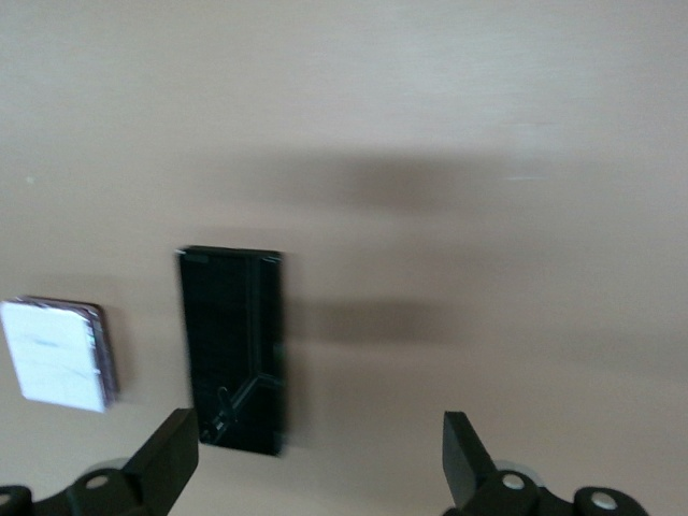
lateral offset of the small black phone @ 230,285 from the gripper fingers? Reply in plain English.
The lateral offset of the small black phone @ 230,285 from the gripper fingertips is 67 mm to the left.

Need the vertical delta between the gripper's pointing axis and the small black phone @ 230,285 in end-effector coordinates. Reply in plain English.
Aligning the fingers with the small black phone @ 230,285, as seen in the wrist camera, takes a vertical move of 37 mm up.

How far away along the pointing direction is the small black phone @ 230,285 from the gripper fingertips? Reply in plain English.
Ignoring sideways offset, the small black phone @ 230,285 is ahead of the fingertips along the gripper's axis by 115 mm.

